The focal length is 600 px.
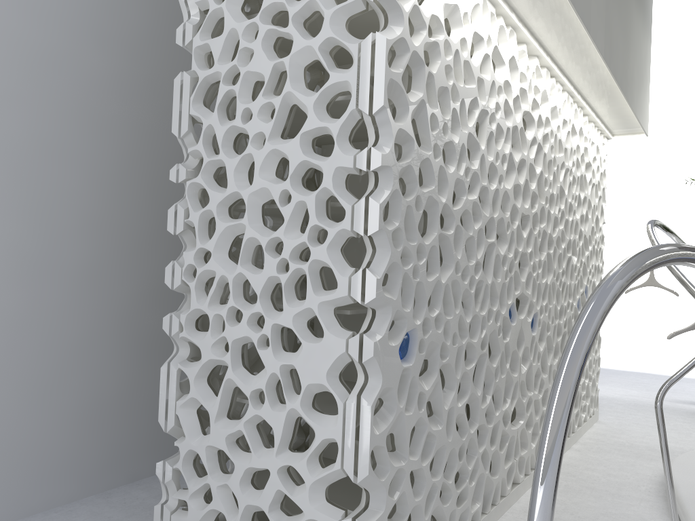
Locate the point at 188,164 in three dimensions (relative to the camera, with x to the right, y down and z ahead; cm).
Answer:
(-82, -50, 311)

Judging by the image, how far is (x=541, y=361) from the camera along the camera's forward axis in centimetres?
474

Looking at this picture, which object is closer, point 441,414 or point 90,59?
point 441,414

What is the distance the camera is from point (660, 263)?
1556 mm

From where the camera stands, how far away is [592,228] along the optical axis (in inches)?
243

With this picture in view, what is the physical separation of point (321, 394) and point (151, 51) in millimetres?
2715

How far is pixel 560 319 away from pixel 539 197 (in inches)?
47.1

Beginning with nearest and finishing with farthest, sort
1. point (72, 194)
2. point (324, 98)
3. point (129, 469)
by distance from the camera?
point (324, 98), point (72, 194), point (129, 469)

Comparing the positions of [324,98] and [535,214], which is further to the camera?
[535,214]

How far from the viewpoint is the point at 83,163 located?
381 cm

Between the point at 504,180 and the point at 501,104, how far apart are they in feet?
1.50

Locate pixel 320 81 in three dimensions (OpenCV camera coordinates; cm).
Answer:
(-18, -120, 404)

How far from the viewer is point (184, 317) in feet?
9.90

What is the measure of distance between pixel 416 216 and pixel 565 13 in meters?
1.92

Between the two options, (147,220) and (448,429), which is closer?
(448,429)

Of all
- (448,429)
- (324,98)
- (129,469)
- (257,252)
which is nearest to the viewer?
(324,98)

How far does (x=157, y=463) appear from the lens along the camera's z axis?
3.09m

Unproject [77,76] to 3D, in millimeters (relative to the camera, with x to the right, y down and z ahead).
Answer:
(-1688, -1150, 3757)

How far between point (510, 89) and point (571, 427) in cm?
329

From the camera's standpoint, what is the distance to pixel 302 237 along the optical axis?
2.64m

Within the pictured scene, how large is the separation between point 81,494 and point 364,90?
3146mm

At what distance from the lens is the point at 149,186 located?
4.25m

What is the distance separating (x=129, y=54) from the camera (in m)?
4.08
